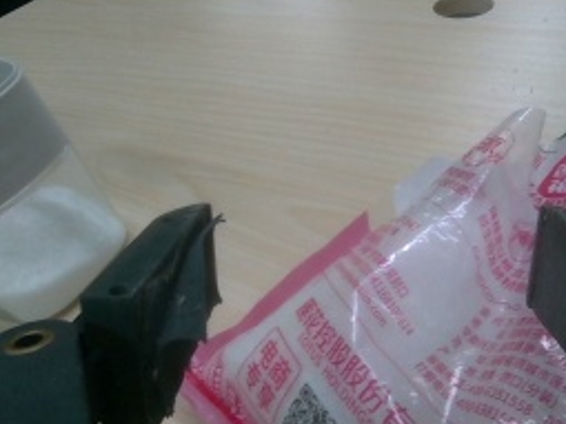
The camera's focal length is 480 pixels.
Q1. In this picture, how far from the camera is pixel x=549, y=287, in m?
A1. 0.080 m.

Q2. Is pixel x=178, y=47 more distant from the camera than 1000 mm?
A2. No.

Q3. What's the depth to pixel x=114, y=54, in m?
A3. 0.463 m.

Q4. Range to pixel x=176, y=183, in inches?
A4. 11.9 in.

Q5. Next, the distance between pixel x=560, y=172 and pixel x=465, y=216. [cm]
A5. 5.0 cm.

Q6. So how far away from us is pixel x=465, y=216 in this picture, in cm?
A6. 15.5 cm.

